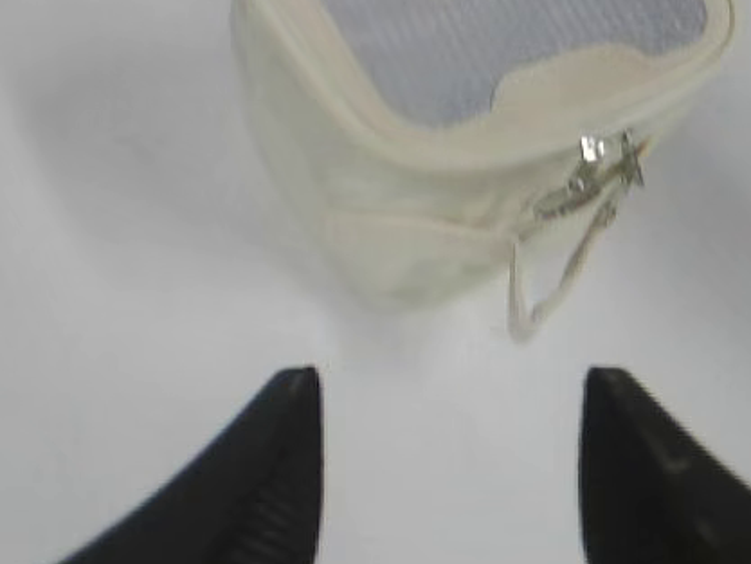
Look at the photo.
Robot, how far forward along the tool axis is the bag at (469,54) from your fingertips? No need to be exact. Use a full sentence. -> Measured along the approach axis, the fingertips are short of the bag at (469,54) by 23 cm.
